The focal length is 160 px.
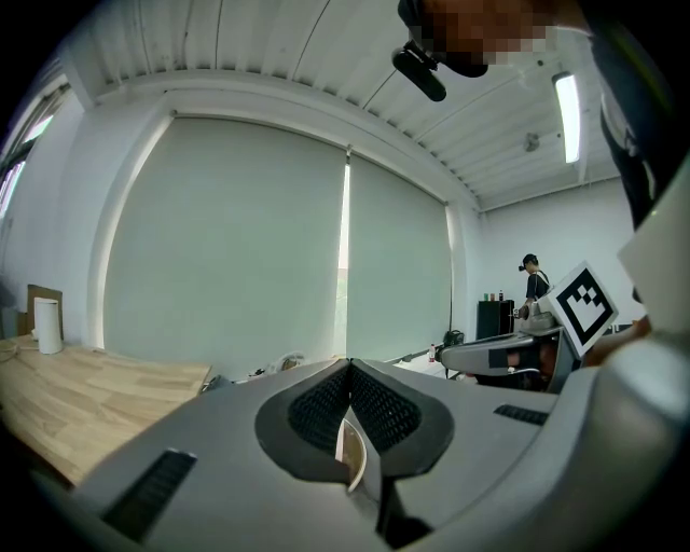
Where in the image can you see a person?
(534, 284)

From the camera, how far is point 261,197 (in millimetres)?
1005

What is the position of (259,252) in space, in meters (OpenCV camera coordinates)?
(-0.577, -0.167, 0.991)

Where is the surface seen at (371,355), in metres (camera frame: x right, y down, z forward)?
(0.208, 0.654, 1.291)

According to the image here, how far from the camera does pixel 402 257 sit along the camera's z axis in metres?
1.564

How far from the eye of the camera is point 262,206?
1008mm

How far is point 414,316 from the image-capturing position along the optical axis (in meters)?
1.594

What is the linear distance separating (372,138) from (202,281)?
1879 mm

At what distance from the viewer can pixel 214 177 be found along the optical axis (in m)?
0.838

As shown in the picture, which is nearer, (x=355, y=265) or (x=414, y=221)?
(x=355, y=265)

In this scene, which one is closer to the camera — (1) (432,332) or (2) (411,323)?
(2) (411,323)

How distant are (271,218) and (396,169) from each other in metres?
1.501

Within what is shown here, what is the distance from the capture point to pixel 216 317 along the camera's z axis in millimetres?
829

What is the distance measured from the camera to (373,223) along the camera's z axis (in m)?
1.425

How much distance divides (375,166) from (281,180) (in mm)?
1020

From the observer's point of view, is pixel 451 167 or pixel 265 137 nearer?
pixel 265 137

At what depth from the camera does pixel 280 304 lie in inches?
40.97

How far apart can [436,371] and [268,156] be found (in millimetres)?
2493
